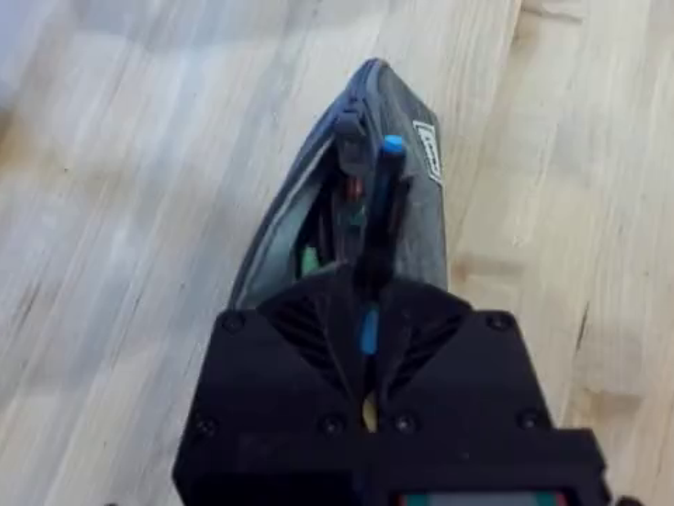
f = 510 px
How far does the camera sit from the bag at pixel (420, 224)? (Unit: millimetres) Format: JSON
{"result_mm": 258}
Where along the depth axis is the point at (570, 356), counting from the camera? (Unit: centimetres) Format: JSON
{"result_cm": 31.7}
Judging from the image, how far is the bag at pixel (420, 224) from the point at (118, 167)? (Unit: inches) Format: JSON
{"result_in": 8.1}
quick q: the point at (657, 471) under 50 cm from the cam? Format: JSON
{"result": true}
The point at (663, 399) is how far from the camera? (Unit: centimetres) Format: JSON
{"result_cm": 31.1}
